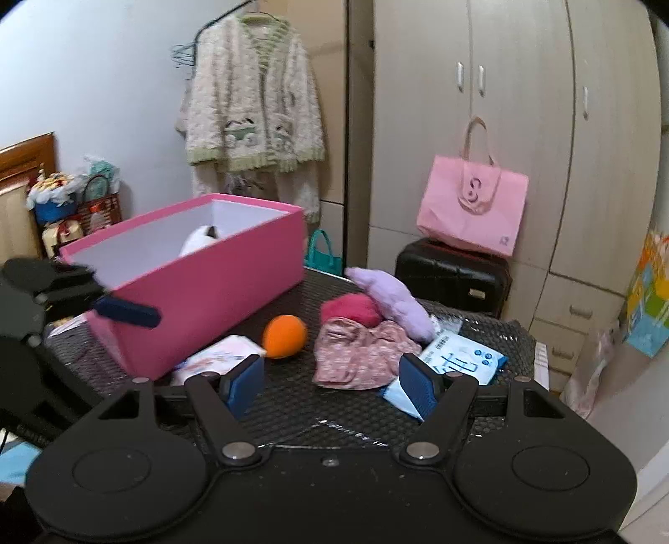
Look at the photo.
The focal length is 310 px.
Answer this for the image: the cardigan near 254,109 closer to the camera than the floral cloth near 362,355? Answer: no
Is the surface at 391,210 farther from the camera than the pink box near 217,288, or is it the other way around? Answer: The more distant is the surface at 391,210.
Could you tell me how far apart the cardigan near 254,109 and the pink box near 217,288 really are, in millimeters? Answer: About 915 mm apart.
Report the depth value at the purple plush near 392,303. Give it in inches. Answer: Looks like 12.6 in.
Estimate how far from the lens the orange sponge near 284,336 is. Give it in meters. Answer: Depth: 0.301 m.
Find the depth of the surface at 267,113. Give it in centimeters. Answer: The depth is 101.1 cm.
